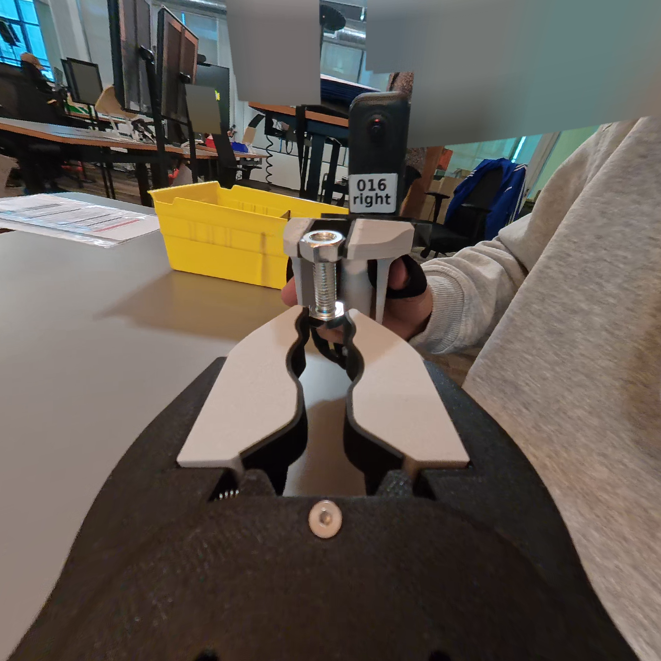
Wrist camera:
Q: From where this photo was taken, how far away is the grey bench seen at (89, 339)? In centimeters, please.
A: 25.4
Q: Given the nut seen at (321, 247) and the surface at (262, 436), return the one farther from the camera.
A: nut seen at (321, 247)
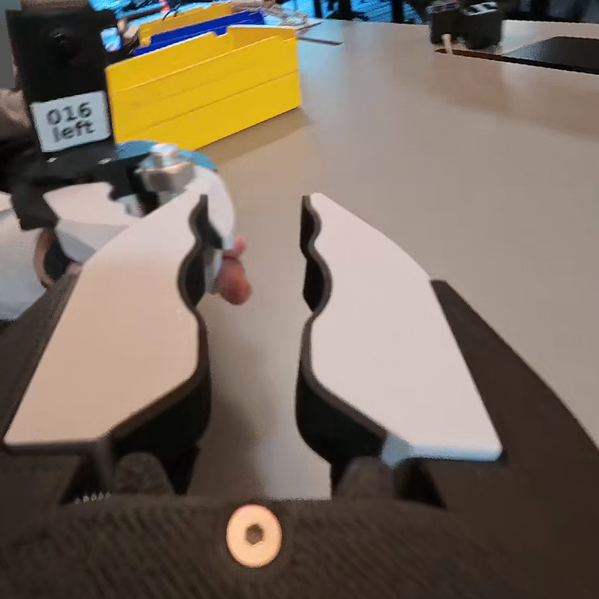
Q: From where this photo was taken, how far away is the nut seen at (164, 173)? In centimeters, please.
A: 13.5
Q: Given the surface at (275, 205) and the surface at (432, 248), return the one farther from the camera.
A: surface at (275, 205)
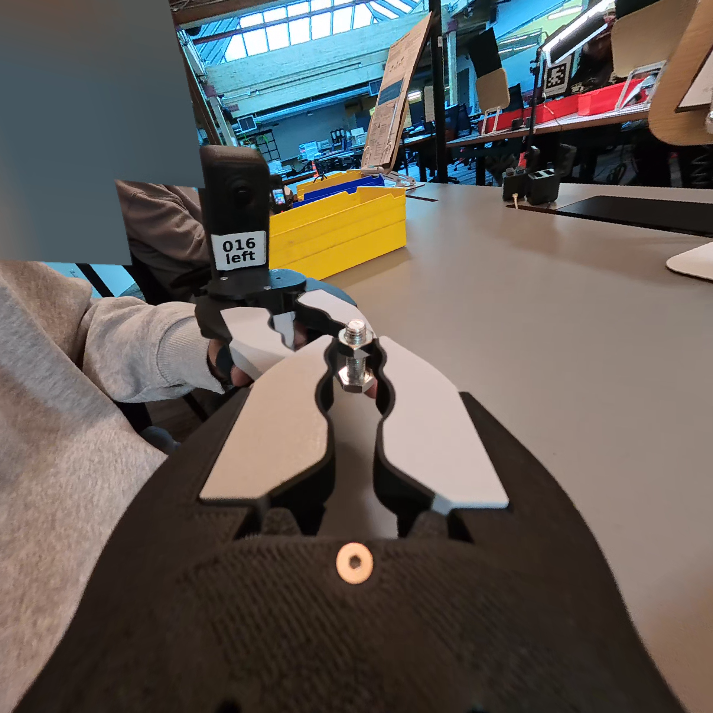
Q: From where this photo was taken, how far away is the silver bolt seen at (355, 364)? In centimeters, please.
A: 14.8
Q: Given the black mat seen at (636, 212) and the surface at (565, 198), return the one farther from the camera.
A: surface at (565, 198)
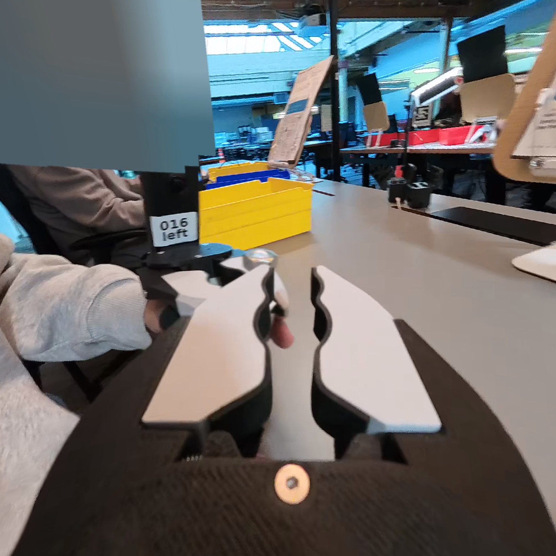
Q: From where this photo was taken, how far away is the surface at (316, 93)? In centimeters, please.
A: 119.8
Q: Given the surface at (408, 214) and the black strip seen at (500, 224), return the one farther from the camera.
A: surface at (408, 214)
